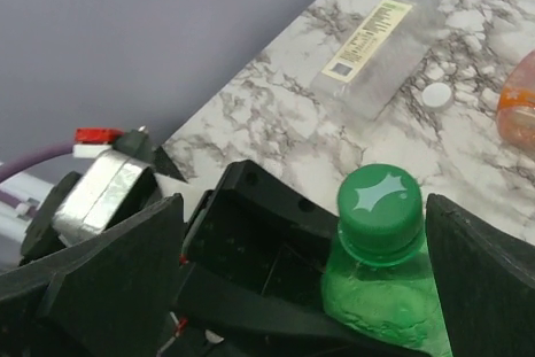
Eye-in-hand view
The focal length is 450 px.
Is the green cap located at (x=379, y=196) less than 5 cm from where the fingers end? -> yes
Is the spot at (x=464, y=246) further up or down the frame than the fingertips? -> down
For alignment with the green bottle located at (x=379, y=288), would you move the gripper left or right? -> right
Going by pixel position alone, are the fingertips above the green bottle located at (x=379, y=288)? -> yes
